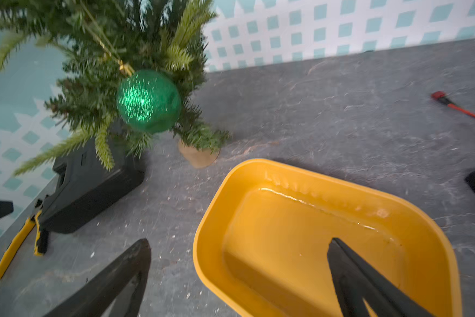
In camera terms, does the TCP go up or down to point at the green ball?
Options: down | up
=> up
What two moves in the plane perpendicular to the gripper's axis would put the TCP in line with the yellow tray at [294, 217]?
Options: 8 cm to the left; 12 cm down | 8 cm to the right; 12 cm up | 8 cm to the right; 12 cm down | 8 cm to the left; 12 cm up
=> 8 cm to the right; 12 cm down
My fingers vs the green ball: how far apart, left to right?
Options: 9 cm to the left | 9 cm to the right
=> 9 cm to the left
